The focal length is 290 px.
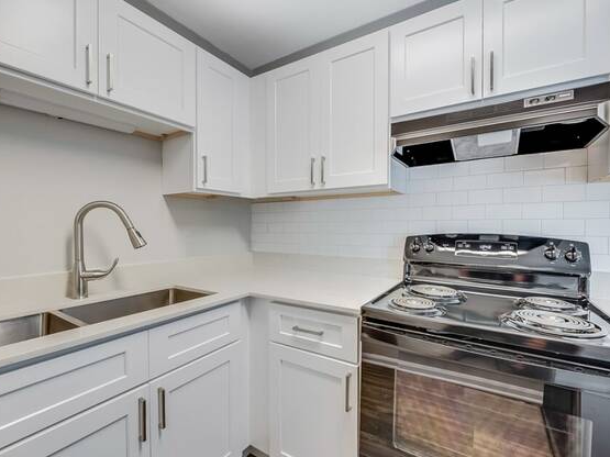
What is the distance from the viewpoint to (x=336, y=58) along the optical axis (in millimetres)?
1592

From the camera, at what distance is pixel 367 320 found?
3.78ft

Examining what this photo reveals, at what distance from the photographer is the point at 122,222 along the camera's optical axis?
151 cm

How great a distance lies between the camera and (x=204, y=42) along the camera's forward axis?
1959 mm

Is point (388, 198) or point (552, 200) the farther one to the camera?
point (388, 198)

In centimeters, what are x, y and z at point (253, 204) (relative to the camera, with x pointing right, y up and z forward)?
(-41, 19, 244)

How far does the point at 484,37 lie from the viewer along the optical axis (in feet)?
3.93

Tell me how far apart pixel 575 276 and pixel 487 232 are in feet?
1.30

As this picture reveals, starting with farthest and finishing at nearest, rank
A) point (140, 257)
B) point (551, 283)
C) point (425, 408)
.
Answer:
1. point (140, 257)
2. point (551, 283)
3. point (425, 408)

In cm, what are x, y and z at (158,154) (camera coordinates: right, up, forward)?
(-87, 44, 183)

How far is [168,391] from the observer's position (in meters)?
1.18

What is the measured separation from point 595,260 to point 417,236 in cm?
77

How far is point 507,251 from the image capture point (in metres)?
1.35

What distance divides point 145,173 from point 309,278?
1140mm

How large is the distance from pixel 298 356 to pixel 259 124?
1414 millimetres

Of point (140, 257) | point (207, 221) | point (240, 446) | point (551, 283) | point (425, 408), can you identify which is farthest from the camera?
point (207, 221)

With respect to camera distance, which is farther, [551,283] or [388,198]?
[388,198]

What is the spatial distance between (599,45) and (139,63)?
187cm

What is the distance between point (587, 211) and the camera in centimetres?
124

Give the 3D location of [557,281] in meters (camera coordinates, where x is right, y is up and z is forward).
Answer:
(1.13, -0.24, 1.24)

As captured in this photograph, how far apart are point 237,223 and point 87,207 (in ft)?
3.46

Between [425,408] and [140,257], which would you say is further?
[140,257]

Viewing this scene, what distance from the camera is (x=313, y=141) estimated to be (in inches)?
66.7
